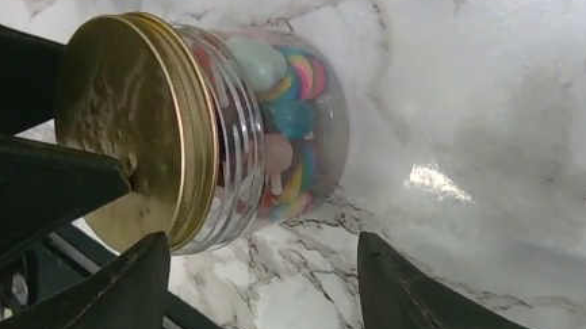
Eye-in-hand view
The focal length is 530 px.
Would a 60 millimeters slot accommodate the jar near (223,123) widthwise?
Nope
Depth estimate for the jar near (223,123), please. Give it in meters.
0.159 meters
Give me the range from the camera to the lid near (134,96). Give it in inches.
6.5 inches
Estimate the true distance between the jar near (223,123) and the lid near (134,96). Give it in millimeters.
31 millimeters
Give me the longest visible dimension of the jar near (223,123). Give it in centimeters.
11.2 centimeters
